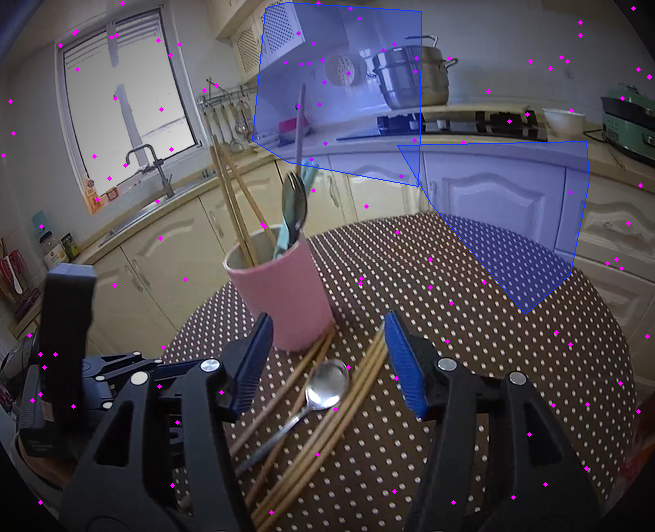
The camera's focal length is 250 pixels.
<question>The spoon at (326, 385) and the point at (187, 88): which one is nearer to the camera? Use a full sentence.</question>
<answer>When the spoon at (326, 385) and the point at (187, 88) are compared by distance to the camera, the closer is the spoon at (326, 385).</answer>
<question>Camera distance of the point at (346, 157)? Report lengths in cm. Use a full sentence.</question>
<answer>From the viewpoint of this photo, the point at (346, 157) is 85.5cm away.</answer>
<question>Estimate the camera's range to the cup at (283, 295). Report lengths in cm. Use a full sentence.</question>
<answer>The cup at (283, 295) lies at roughly 21.1cm from the camera.</answer>
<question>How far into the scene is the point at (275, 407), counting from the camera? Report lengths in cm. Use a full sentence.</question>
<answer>The point at (275, 407) is at a depth of 19.4cm.</answer>
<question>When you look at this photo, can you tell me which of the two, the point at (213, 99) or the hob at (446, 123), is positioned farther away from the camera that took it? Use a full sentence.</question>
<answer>In this photo, of the point at (213, 99) and the hob at (446, 123), the more distant one is the point at (213, 99).</answer>
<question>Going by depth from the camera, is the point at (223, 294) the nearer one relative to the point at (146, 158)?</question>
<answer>yes</answer>
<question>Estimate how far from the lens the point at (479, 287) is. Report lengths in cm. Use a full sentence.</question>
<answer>Measured from the camera, the point at (479, 287) is 24.8cm away.</answer>
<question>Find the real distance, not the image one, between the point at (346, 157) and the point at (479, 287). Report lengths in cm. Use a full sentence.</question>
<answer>The 3D distance between the point at (346, 157) and the point at (479, 287) comes to 72.3cm.</answer>
